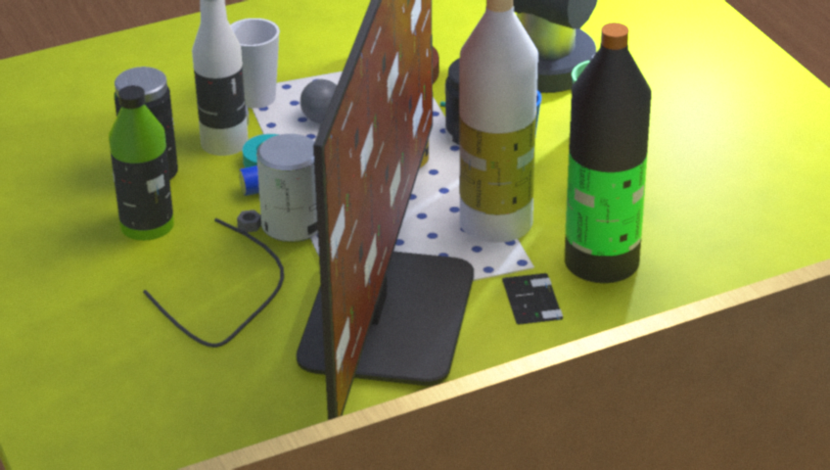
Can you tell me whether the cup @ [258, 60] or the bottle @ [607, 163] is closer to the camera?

the bottle

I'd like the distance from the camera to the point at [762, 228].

2.29 meters

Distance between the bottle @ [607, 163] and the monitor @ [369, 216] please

0.30 meters

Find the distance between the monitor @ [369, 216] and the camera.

1.96 meters

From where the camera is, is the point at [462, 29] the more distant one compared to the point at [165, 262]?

yes

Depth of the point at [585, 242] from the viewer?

2.18 meters

